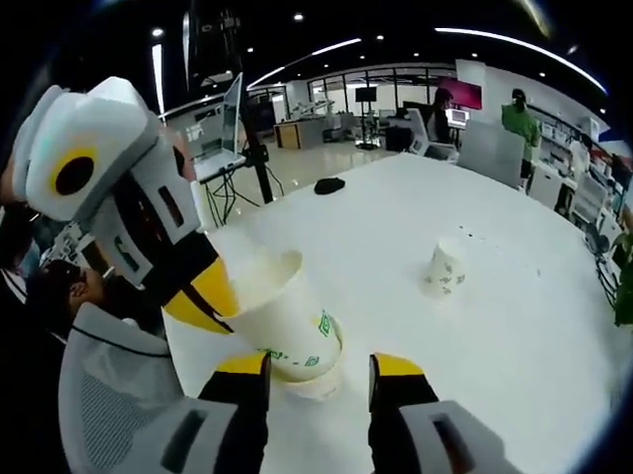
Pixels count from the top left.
If you measured from the camera, would the point at 347,175 or the point at 303,103 be closer?
=> the point at 347,175
Order the point at 348,208 and the stand at 259,168 by distance to the camera: which is closest?
=> the point at 348,208
From the camera's point of view, how much farther is the point at 453,271 than the point at 302,353?
=> roughly 117 millimetres
